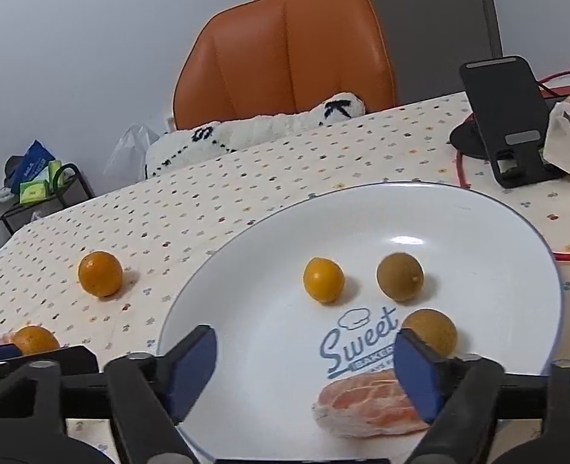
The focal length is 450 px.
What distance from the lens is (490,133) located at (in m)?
0.319

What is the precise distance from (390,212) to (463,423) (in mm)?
220

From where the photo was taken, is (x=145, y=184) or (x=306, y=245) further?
(x=145, y=184)

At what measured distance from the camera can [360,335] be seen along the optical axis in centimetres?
23.5

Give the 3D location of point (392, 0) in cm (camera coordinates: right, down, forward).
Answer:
(39.4, -86.2, 148.9)

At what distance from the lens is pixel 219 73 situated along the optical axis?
858mm

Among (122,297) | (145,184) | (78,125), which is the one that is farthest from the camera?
(78,125)

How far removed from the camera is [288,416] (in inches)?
8.12

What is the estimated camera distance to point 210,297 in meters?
0.266

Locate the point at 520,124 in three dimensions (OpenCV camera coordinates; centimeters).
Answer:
(18.5, -8.5, 31.3)

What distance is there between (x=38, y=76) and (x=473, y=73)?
1.911 metres

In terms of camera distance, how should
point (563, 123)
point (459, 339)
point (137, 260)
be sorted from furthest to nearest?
point (137, 260), point (563, 123), point (459, 339)

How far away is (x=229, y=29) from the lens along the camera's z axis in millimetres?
838

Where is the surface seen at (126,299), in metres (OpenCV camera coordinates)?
(-0.130, 0.055, 0.349)

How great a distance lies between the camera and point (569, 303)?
7.95 inches

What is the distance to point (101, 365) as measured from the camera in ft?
0.946

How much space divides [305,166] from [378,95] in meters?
0.277

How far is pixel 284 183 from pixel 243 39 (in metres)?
0.522

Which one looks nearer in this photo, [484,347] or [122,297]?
[484,347]

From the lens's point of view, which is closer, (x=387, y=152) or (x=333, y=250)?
(x=333, y=250)

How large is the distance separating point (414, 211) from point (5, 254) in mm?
551

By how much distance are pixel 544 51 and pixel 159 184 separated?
4.162ft

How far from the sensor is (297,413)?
0.206 m
